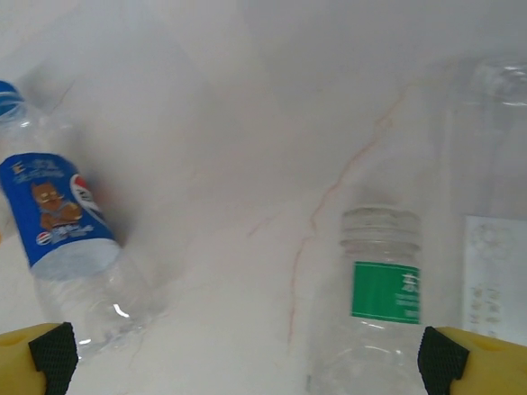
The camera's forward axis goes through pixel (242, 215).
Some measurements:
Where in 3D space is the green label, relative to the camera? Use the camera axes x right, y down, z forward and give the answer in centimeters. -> 6.7, 3.7, 16.6
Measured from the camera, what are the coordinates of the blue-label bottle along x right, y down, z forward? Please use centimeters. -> -11.2, 0.6, 21.5
